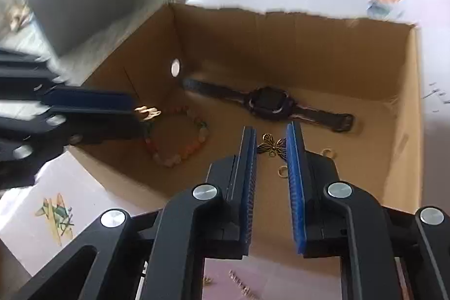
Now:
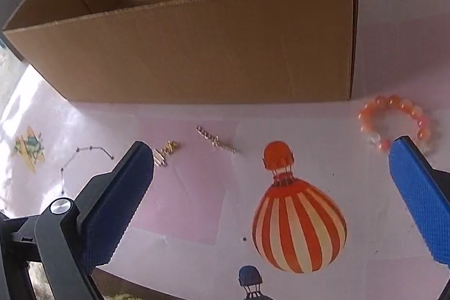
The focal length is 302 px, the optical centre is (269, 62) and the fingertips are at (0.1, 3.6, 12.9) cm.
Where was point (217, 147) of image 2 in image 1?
[246, 296]
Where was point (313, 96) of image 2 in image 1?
[340, 277]
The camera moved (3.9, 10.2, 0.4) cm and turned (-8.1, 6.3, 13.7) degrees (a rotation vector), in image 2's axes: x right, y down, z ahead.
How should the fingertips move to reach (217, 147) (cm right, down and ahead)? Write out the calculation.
Match in image 1: (246, 296)
Lens distortion: too large to triangulate
Estimated depth ≈ 21.4 cm
Right of the camera ≈ -3.8 cm
Down from the camera ≈ 6.3 cm
From the fingertips = (right, down, depth) − fingertips = (-3.8, 6.3, 21.4) − (0.1, 3.6, 12.9) = (-3.9, 2.7, 8.5) cm
Between the fingers? no
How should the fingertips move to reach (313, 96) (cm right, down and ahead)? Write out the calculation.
Match in image 1: (340, 277)
Lens distortion: too large to triangulate
Estimated depth ≈ 21.5 cm
Right of the camera = (x − centre x) × depth ÷ focal length = (313 − 269) × 21.5 ÷ 302 = 3.1 cm
Down from the camera = (y − centre y) × depth ÷ focal length = (96 − 62) × 21.5 ÷ 302 = 2.4 cm
From the fingertips = (right, down, depth) − fingertips = (3.1, 2.4, 21.5) − (0.1, 3.6, 12.9) = (3.0, -1.2, 8.6) cm
Between the fingers? no
